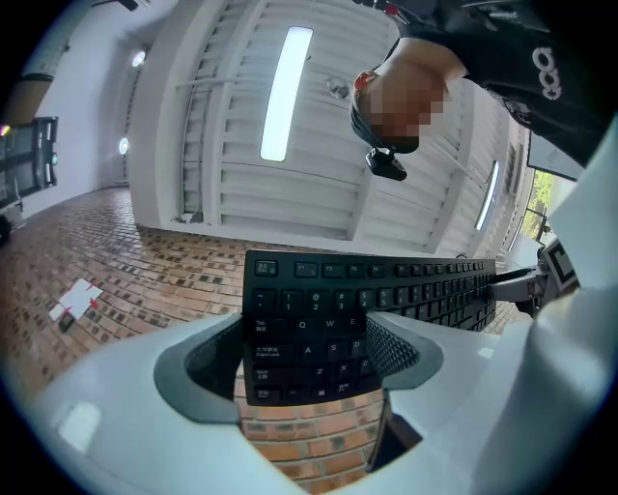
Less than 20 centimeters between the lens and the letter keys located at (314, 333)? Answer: yes
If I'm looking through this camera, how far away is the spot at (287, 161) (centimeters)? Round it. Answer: 130
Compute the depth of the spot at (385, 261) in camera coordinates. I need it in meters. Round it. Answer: 0.11
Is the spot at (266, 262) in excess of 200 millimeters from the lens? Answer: no
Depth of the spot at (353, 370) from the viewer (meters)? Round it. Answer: 0.09
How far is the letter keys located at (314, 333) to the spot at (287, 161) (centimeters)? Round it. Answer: 150
